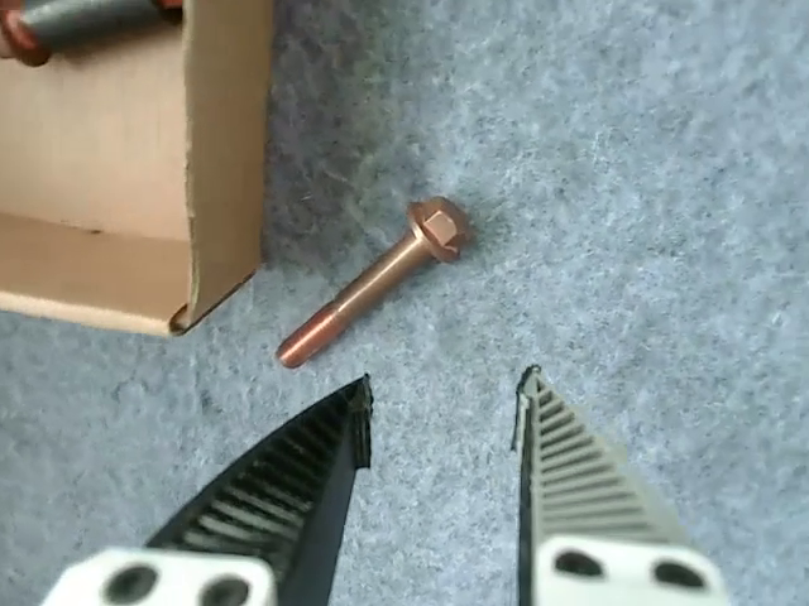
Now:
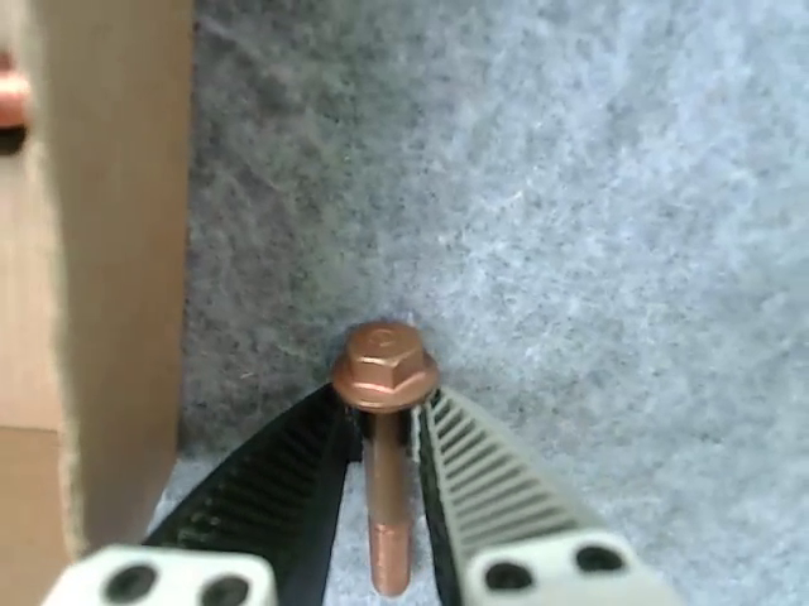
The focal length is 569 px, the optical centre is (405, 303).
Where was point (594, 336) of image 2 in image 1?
[557, 159]
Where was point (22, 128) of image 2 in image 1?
[169, 12]
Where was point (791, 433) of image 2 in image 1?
[743, 248]
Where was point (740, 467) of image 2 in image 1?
[700, 282]
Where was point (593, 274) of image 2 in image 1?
[549, 105]
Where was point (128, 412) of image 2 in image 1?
[221, 167]
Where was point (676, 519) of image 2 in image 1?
[650, 334]
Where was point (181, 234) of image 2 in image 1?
[260, 84]
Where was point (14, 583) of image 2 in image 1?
[151, 289]
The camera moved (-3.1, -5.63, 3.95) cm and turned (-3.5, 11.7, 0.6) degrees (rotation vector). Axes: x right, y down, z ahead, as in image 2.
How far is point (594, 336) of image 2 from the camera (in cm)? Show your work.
In image 1: (557, 159)
Lens distortion: small
Corrected for the turn = (557, 159) rotated by (3.5, -11.7, -0.6) degrees = (437, 126)
Disparity in y = 126 - 336 = -210 px
Pixels from centre = 126 - 303 = -177 px
Depth = (focal length * move down - pixels from centre * move ahead) / disparity = (569 * (-5.63) - (-177) * 3.95) / (-210) = (-3203.47 - (-699.15)) / (-210) = -2504.32 / (-210) = 11.9 cm
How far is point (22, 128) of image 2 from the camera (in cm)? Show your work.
In image 1: (169, 12)
Lens distortion: small
Corrected for the turn = (169, 12) rotated by (3.5, -11.7, -0.6) degrees = (1, -69)
Disparity in y = -69 - 128 = -197 px
Pixels from centre = -69 - 303 = -372 px
Depth = (focal length * move down - pixels from centre * move ahead) / disparity = (569 * (-5.63) - (-372) * 3.95) / (-197) = (-3203.47 - (-1469.4)) / (-197) = -1734.07 / (-197) = 8.8 cm
